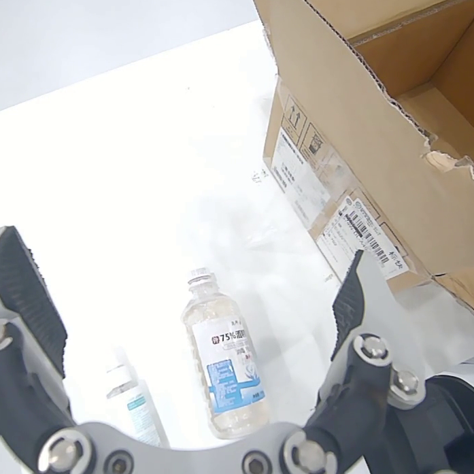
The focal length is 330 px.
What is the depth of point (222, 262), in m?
0.43
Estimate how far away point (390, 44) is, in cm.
34.2
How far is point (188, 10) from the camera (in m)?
1.51
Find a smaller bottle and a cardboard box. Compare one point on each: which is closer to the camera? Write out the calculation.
Smaller bottle: pixel (132, 413), depth ≈ 35.0 cm
Cardboard box: pixel (440, 96), depth ≈ 47.0 cm
Depths: 35.0 < 47.0
Closer: smaller bottle
